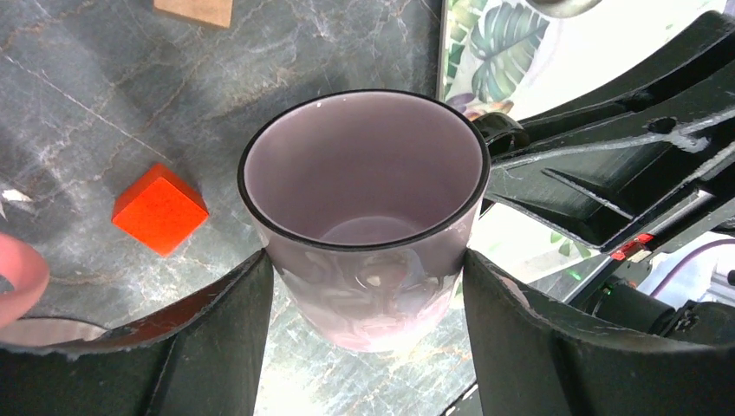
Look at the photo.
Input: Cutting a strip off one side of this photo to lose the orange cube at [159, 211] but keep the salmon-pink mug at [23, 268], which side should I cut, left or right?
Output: right
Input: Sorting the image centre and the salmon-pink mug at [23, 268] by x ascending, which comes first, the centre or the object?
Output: the object
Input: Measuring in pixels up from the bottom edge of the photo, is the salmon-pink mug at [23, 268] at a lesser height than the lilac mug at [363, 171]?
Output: yes
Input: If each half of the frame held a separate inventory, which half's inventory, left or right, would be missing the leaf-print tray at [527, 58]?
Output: left
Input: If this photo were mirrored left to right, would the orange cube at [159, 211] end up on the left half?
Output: no
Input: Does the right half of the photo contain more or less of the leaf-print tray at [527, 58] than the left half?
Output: more
